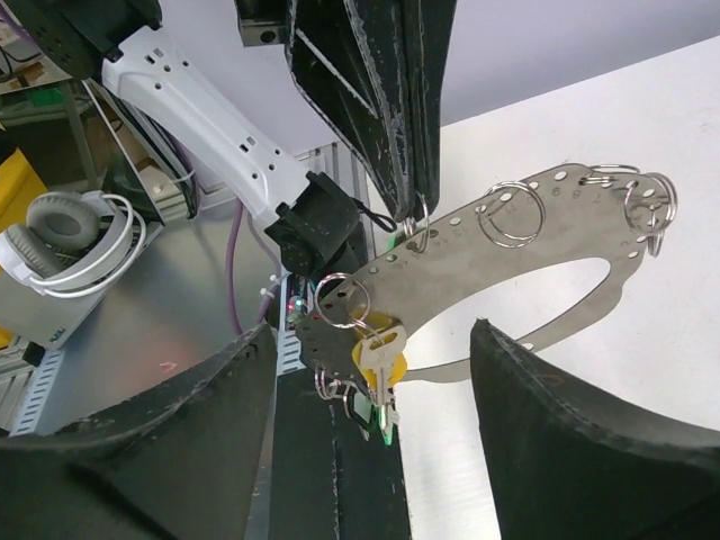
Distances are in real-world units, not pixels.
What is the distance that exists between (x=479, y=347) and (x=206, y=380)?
70mm

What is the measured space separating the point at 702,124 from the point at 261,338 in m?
0.643

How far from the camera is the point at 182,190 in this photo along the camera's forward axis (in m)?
0.793

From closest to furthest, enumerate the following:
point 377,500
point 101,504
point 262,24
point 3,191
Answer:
point 101,504 < point 262,24 < point 377,500 < point 3,191

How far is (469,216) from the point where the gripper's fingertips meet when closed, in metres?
0.056

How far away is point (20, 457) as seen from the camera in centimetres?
4.3

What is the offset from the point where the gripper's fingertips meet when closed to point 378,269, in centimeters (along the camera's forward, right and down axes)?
(2.5, 0.3, -1.9)

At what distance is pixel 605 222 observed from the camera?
0.570ft

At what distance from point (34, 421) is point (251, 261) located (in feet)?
1.093

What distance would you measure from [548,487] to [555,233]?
0.116 m

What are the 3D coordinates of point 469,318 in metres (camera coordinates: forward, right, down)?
(0.497, 0.113, 0.051)

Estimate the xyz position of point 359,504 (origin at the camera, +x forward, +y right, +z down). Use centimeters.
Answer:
(41.5, 0.0, 20.2)

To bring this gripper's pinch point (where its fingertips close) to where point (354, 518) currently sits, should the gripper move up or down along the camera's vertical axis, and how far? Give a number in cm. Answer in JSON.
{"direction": "down", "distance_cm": 19.1}

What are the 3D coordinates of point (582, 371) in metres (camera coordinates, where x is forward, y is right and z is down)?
(0.422, 0.197, 0.090)

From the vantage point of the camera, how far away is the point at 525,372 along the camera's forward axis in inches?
3.91

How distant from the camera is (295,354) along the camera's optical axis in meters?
0.546

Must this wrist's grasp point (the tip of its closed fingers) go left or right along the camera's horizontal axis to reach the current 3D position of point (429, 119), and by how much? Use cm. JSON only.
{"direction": "right", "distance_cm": 2.0}

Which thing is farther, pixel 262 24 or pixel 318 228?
pixel 318 228

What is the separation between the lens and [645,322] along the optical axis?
430 mm

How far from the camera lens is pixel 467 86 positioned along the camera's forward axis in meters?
0.747

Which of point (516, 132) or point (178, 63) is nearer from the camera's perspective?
point (178, 63)

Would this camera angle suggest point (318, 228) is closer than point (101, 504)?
No

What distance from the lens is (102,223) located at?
0.833 meters

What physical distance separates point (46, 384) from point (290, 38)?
65.8 cm

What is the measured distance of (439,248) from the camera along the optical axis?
173mm

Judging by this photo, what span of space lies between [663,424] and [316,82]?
0.165 metres

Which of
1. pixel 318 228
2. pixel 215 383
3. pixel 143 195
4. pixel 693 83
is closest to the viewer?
pixel 215 383
